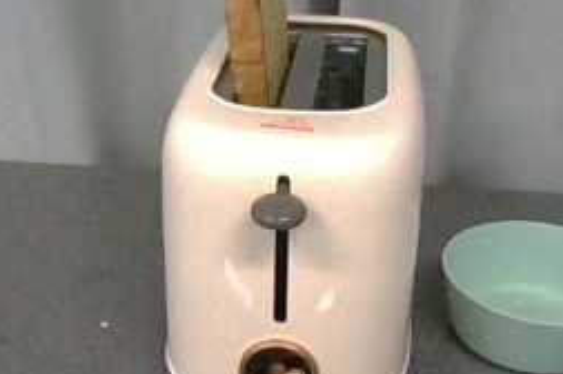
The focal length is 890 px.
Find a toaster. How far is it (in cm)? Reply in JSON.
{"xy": [290, 199], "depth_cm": 38.6}
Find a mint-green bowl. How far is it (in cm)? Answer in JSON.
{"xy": [541, 294], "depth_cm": 58.2}
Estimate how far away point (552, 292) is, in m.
0.58
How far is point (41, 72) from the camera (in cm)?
71.0
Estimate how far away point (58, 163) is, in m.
0.77
